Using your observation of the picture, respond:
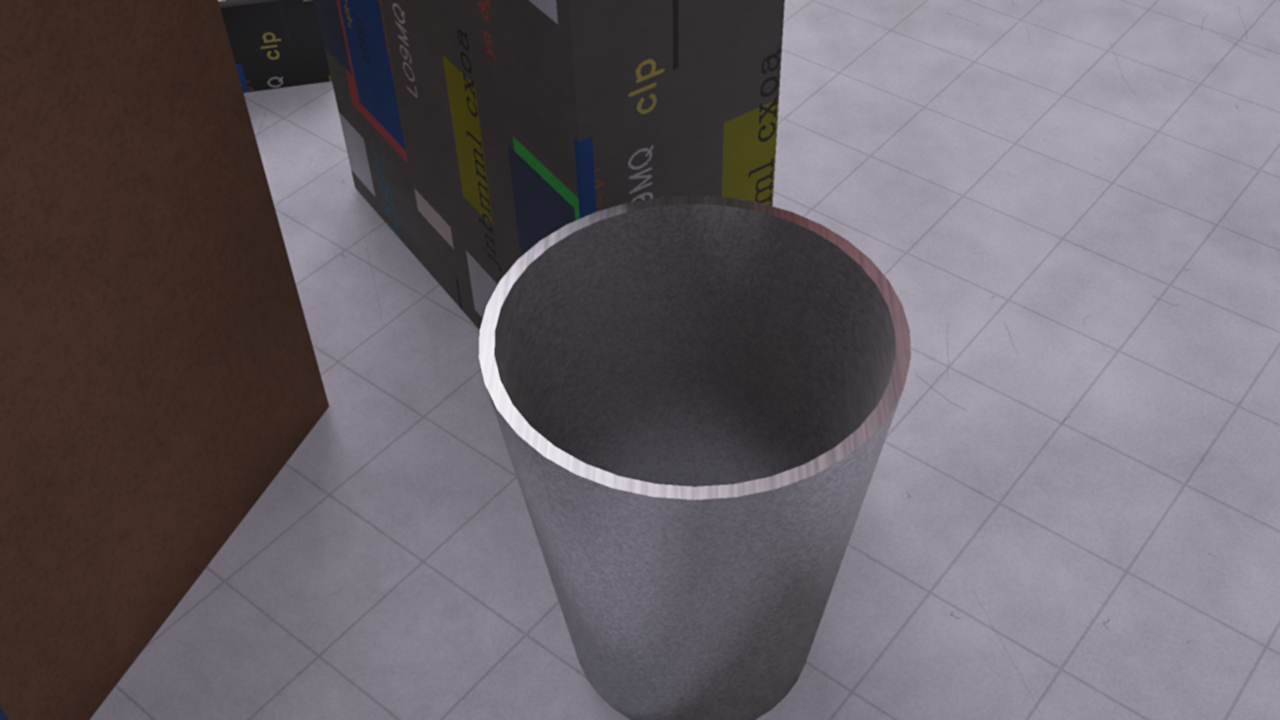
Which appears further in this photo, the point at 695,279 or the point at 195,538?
the point at 195,538

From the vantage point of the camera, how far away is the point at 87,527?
0.320 metres

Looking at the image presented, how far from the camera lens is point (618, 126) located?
0.315 metres

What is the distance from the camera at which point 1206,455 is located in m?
0.392

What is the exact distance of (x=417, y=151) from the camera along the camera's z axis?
16.15 inches

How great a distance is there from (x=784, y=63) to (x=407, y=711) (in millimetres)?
305

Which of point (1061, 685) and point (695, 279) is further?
point (1061, 685)

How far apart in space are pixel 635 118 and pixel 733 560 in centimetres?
10.9

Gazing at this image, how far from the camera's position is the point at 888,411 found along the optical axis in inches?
10.30

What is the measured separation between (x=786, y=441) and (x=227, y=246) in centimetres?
14.8

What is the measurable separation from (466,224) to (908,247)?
0.152 meters

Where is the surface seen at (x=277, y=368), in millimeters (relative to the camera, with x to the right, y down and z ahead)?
(-101, 2, 380)

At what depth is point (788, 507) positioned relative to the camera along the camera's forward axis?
0.257 meters

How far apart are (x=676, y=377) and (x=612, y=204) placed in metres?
0.045

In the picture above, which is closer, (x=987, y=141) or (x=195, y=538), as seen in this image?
(x=195, y=538)

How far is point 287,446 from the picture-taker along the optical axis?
0.397 metres

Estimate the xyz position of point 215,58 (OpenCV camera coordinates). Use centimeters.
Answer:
(-9.9, -7.0, 31.9)

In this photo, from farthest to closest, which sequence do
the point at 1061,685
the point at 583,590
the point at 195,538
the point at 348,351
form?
the point at 348,351 > the point at 195,538 > the point at 1061,685 > the point at 583,590

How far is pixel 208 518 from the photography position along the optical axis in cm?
36.7

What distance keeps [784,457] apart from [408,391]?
0.433ft

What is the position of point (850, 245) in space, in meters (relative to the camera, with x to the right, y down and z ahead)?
(0.045, -0.025, 0.296)

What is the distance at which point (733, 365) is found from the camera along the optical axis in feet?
1.093

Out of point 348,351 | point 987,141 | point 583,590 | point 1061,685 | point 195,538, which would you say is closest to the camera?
point 583,590
